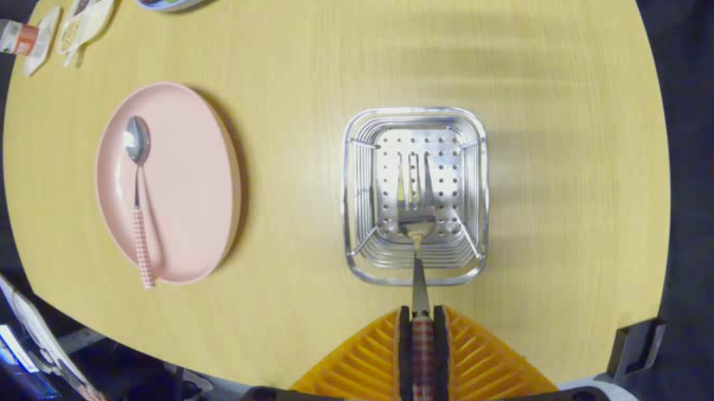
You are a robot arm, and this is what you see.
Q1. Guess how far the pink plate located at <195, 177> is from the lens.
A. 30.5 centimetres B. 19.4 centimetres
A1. A. 30.5 centimetres

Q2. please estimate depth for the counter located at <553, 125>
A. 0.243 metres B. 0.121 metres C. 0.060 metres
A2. A. 0.243 metres

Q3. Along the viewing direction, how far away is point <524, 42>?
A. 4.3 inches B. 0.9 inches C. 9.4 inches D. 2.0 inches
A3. C. 9.4 inches

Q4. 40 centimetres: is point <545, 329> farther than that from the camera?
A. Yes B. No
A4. B. No

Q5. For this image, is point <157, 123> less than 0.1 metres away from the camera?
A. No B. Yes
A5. A. No

